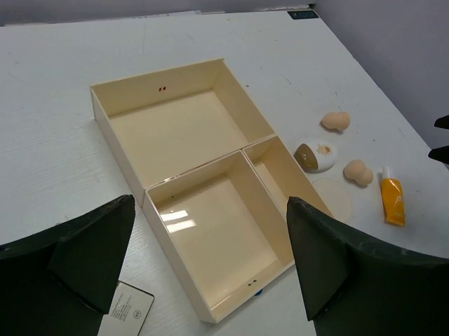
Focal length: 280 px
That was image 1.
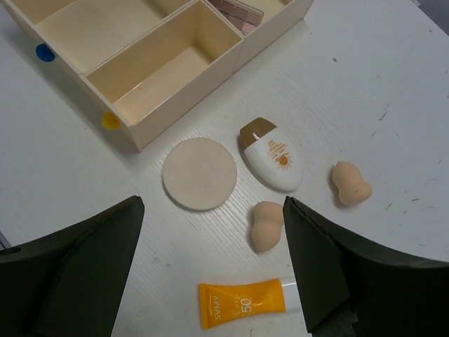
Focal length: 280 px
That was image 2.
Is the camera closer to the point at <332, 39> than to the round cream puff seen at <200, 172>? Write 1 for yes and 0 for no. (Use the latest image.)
0
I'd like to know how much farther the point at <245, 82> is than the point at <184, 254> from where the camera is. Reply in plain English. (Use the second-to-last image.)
19.6 centimeters.
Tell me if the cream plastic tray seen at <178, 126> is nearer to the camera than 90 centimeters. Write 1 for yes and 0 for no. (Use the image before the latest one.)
1
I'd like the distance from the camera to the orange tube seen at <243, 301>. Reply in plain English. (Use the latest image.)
Looks like 28.2 centimeters.
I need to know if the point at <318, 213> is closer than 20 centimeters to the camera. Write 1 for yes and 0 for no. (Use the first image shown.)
1
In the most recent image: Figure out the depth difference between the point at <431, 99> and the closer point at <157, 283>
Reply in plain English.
13.1 centimeters farther.
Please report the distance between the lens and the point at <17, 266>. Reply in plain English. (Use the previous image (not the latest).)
About 6.5 centimeters from the camera.
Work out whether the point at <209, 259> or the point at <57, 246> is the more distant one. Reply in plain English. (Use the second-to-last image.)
That would be the point at <209, 259>.
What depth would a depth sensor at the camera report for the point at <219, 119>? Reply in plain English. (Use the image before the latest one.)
Approximately 49.6 centimeters.
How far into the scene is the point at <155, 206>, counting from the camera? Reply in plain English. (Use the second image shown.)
About 31.6 centimeters from the camera.
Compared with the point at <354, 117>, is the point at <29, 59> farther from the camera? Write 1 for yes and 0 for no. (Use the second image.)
0
